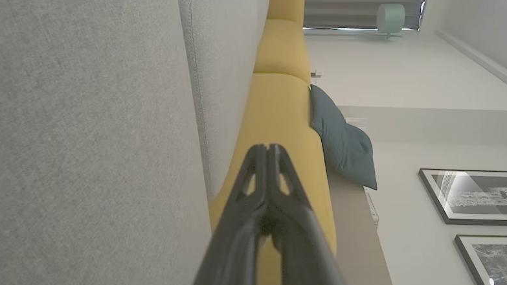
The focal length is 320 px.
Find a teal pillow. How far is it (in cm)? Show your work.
Pixel: (342, 141)
Edges: (324, 92), (360, 185)
Apparent size = √((360 − 324)² + (185 − 92)²) = 100 px
Physical size ≈ 47.9 cm
Distance from the camera = focal length × physical size / apparent size = 320 × 47.9 / 100 = 153.3 cm
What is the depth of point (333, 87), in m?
2.363
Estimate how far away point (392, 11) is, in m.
3.213
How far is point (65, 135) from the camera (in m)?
0.178
